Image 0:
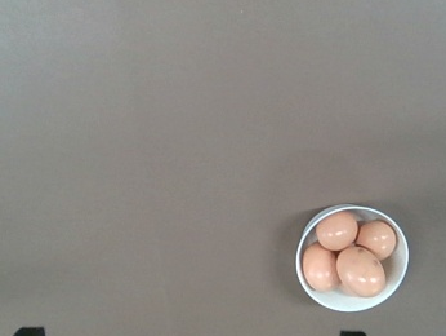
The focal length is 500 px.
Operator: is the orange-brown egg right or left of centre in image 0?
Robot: right
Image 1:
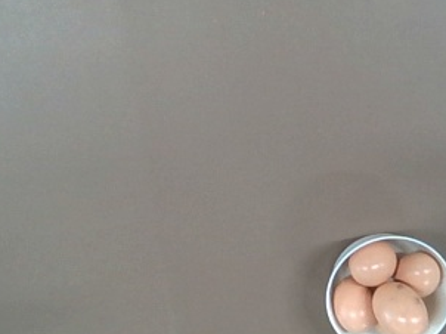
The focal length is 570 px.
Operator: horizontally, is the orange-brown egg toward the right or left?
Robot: right
